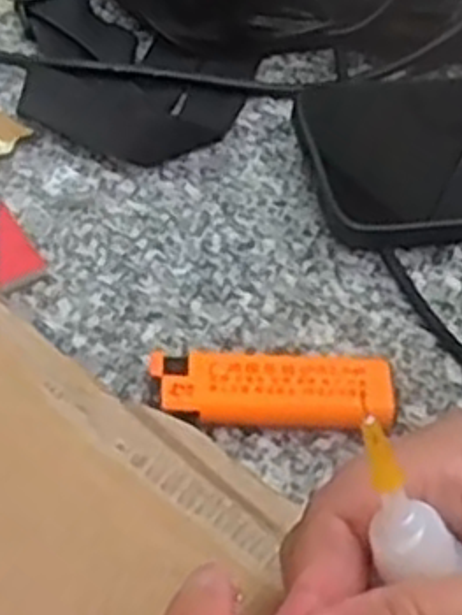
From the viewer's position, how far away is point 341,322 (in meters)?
0.38

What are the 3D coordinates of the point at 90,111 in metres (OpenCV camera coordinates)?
(-0.058, -0.080, 0.425)

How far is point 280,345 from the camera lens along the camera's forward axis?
0.37m

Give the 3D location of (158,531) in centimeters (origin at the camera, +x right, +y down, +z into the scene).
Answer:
(-2.1, 6.5, 31.6)

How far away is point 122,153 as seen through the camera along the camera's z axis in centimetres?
41.5

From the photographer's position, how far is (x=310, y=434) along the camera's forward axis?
352 millimetres

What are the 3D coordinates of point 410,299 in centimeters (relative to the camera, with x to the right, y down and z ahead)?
(6.5, -0.3, 38.9)

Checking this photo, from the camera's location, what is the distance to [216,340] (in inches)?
14.72

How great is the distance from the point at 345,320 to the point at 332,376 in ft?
0.12

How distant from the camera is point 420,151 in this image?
57.2cm

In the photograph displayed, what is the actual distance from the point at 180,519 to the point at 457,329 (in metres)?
0.13

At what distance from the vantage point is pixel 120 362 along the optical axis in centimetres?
36.4

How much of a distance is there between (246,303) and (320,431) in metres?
0.06

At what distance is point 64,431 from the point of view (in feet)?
1.09

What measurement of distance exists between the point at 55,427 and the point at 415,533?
13.8 centimetres

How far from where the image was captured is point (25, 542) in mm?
310

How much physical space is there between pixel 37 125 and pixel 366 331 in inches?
6.28
